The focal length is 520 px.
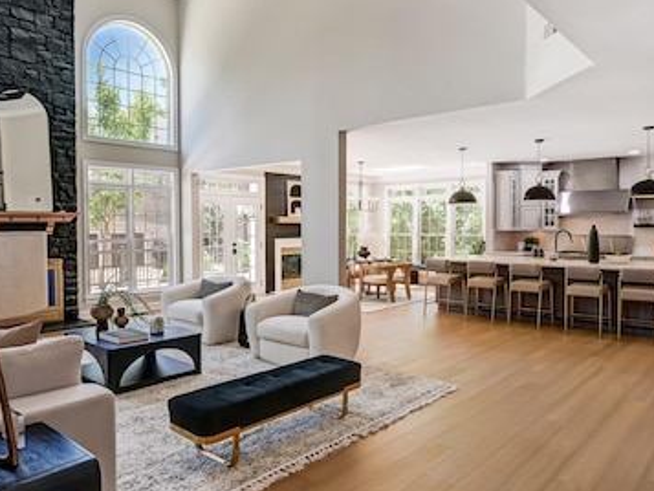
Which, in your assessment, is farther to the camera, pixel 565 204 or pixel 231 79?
pixel 565 204

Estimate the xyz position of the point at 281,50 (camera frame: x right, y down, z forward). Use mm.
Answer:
(-678, -2798, 7432)

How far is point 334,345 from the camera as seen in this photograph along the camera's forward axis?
468 centimetres

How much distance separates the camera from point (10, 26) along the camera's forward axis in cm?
677

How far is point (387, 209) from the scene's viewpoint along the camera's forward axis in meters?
13.2

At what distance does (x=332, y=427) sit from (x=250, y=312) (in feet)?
6.40

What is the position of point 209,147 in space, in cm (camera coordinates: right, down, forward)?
(-195, -162, 848)

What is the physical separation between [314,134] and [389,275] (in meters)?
3.35

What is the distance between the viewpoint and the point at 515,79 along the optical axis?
5.44 metres

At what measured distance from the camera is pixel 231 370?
4.79 meters

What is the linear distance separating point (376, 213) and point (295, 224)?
324 cm

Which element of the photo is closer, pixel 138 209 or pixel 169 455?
pixel 169 455

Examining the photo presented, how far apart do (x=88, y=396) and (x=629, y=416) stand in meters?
3.65

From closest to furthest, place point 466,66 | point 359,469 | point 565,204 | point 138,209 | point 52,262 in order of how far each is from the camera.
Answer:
1. point 359,469
2. point 466,66
3. point 52,262
4. point 138,209
5. point 565,204

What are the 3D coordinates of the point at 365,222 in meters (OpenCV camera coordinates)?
(0.89, -0.57, 12.91)

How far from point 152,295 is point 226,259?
1544 mm

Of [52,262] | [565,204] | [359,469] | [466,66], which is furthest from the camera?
[565,204]

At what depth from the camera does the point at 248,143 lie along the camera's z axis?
7886mm

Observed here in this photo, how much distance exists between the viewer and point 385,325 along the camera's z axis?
730 centimetres

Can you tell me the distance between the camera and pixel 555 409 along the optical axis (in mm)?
4065

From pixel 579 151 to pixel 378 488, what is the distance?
308 inches

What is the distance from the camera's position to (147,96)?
28.1 ft
